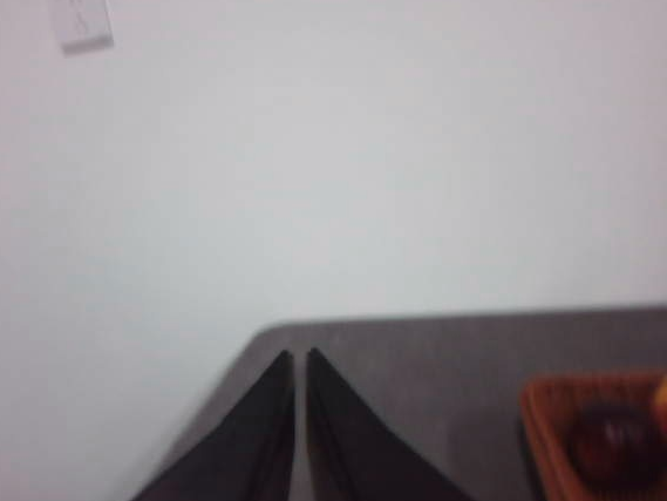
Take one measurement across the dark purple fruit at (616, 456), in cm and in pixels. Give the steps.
Real size ~ 5.8 cm
Opposite edges: (616, 404), (616, 488)
Size in pixels = 488 - 404 = 84 px
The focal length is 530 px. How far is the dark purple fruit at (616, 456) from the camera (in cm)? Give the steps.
Depth = focal length * real size / size in pixels = 530 * 5.8 / 84 = 36.6 cm
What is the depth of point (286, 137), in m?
0.738
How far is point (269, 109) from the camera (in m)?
0.732
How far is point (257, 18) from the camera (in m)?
0.704
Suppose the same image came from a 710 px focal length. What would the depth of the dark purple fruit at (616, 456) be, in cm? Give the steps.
Depth = focal length * real size / size in pixels = 710 * 5.8 / 84 = 49.0 cm
